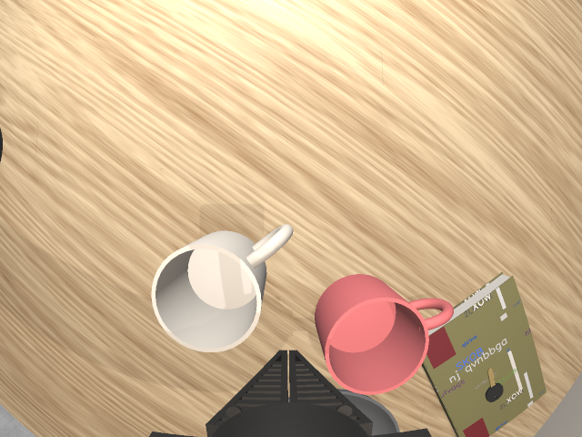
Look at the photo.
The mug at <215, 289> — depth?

31.2 centimeters.

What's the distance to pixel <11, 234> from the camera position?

30.6 centimeters.

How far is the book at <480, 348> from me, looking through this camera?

30.8 centimeters.

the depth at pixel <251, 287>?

31.3 centimeters.

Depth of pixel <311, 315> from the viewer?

32.1 centimeters.

